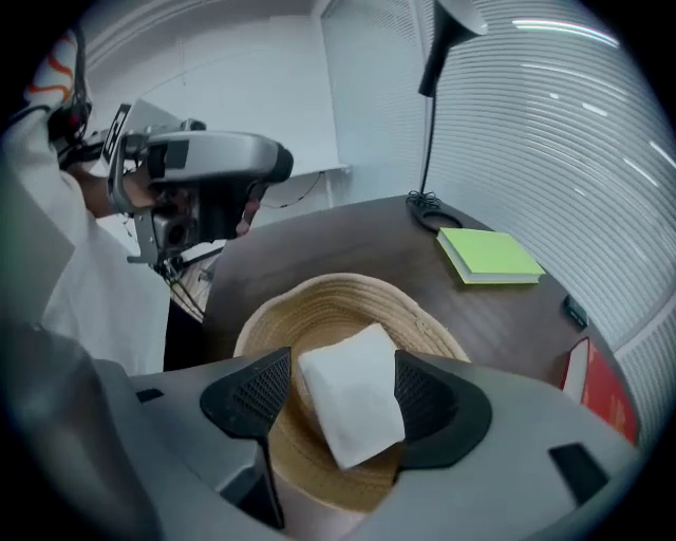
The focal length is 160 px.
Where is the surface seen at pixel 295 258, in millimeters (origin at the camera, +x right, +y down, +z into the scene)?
(-96, -29, 336)

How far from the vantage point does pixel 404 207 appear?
507 millimetres

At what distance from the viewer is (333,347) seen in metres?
0.14

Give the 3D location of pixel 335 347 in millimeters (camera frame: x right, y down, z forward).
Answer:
(-4, 68, 135)

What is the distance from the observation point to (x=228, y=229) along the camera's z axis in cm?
12.8

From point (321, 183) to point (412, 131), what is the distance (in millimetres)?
1073

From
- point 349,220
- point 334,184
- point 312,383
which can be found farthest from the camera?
point 334,184

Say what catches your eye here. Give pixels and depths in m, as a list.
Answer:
- tissues (355, 396): 0.104 m
- holder (317, 290): 0.166 m

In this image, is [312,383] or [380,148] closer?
[312,383]

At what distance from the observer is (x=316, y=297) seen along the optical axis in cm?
17.1

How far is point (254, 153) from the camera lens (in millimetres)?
71

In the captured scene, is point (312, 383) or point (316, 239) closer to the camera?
point (312, 383)

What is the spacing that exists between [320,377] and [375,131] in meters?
1.24

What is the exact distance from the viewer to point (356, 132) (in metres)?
0.99

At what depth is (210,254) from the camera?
1618 mm

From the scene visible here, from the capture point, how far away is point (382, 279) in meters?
0.28

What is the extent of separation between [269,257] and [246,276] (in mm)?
69

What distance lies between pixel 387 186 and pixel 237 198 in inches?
42.05
